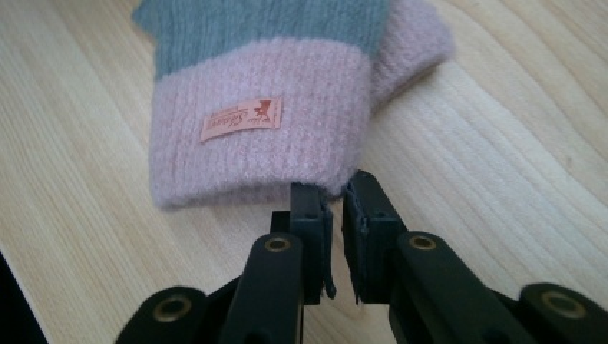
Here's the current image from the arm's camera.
- camera depth of the pink cuff @ <258, 135>: 8.6 cm
- camera depth of the spot at pixel <364, 260>: 7.4 cm
- camera depth of the spot at pixel <141, 244>: 13.6 cm
